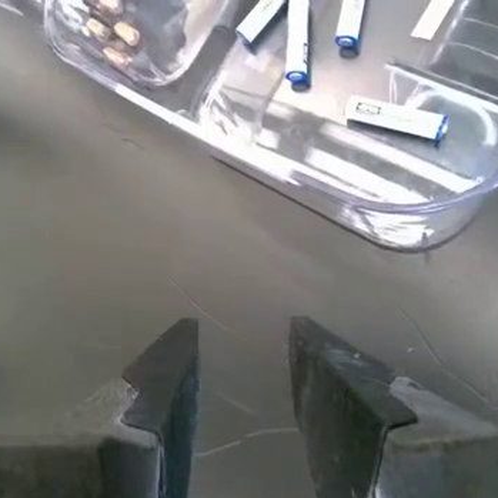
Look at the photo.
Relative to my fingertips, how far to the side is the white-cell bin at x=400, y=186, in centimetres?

8.0 cm right

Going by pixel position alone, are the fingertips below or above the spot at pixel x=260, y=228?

below

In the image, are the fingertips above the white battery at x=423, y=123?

no

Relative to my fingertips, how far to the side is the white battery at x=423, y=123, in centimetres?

8.7 cm right

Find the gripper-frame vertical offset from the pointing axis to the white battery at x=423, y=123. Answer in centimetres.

4.1 cm up

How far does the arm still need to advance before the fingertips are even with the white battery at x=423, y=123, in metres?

0.113 m

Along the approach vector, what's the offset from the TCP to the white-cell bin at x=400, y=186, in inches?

4.4 in

